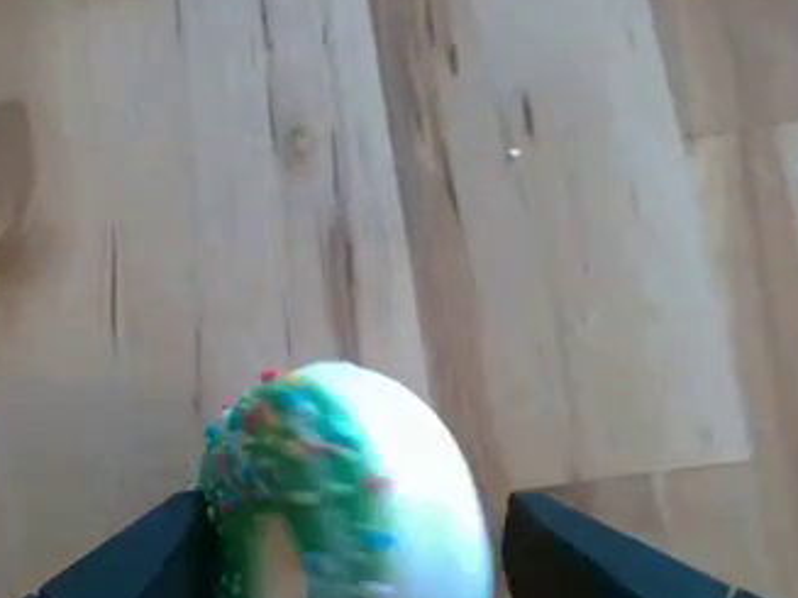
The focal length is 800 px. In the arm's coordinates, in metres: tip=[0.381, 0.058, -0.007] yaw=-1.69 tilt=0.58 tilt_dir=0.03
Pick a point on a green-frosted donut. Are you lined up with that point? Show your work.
Green-frosted donut: pixel (342, 577)
Going straight down, the gripper lands at: (371, 524)
Gap right in the image ≈ -0.003 m
Gap up in the image ≈ -0.006 m
Image right, in the arm's axes = (cos(yaw), sin(yaw)) = (cos(-1.69), sin(-1.69)) = (-0.119, -0.993)
Image up, in the arm's axes = (-sin(yaw), cos(yaw)) = (0.993, -0.119)
Move = gap right × image right + gap up × image up = -0.003 × (-0.119, -0.993) + (-0.006) × (0.993, -0.119) = (-0.006, 0.004) m
Target = tip + move = (0.381, 0.058) + (-0.006, 0.004) = (0.375, 0.062) m
Distance to move = √((-0.006)² + 0.004²) = 0.007 m
Lined up (within 0.02 m)? 0.007 < 0.02, so yes
